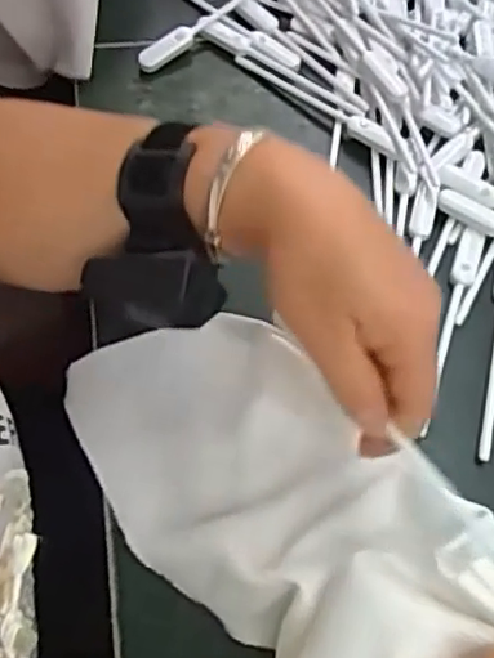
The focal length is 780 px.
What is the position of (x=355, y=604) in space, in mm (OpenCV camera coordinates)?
(45, 114, 341)

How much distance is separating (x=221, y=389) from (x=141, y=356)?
1.97 inches

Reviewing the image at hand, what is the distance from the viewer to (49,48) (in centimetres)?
54.8

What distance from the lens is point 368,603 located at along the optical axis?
34.0 cm

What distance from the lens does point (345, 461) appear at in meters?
0.402

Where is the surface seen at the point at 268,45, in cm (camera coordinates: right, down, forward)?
(1.6, -20.6, 54.9)

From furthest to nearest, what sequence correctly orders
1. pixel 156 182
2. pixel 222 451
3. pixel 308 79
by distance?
pixel 308 79, pixel 222 451, pixel 156 182

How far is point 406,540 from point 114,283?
0.179m

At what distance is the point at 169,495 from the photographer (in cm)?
40.5

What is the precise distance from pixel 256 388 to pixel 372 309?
0.137m

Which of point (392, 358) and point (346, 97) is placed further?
point (346, 97)

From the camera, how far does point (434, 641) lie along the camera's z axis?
328 millimetres

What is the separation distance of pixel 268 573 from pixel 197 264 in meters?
0.139

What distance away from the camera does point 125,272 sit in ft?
1.188

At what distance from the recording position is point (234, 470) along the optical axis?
40.8 cm

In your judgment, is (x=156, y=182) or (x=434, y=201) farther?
(x=434, y=201)

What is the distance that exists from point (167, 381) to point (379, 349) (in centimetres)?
15.4

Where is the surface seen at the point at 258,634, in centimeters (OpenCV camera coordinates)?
(0.6, 13.8, 37.8)

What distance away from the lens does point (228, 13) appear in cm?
56.3

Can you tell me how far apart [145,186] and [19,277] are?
113 millimetres

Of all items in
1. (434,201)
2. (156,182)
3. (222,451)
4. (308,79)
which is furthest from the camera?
(308,79)

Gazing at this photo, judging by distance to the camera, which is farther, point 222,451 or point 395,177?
point 395,177

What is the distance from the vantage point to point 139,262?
0.359m
